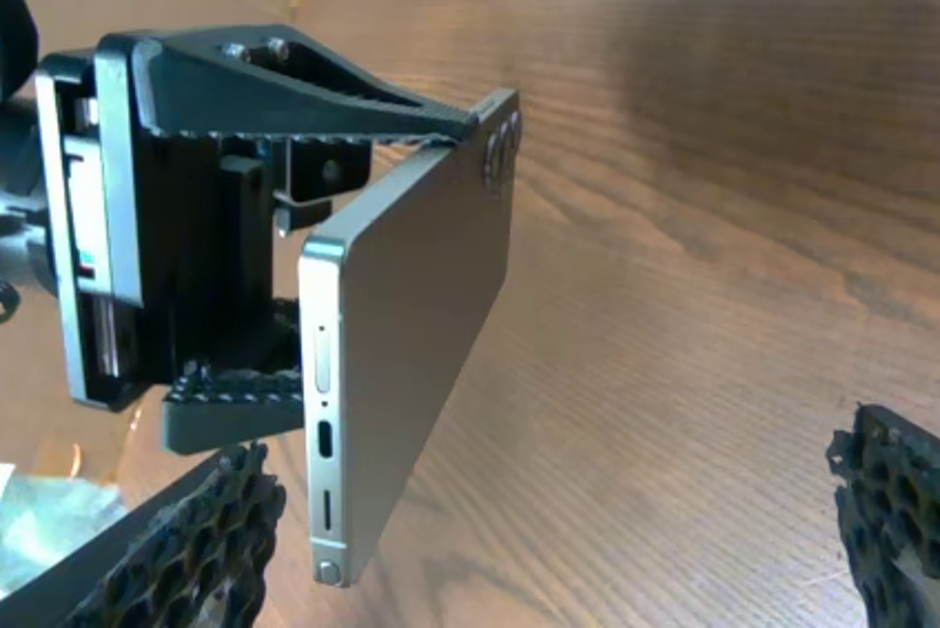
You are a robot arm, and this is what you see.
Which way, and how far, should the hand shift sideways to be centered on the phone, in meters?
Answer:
0.027 to the left
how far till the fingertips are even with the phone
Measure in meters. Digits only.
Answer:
0.066
